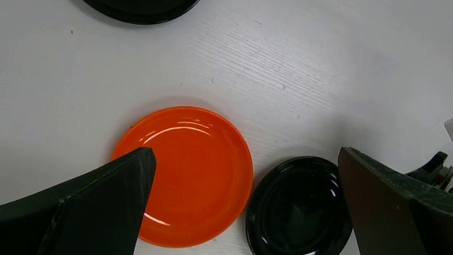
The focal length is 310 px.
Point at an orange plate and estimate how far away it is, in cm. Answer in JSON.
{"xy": [183, 175], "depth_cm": 34.2}
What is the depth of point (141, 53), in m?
0.326
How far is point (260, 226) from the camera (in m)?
0.367
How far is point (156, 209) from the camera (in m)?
0.333
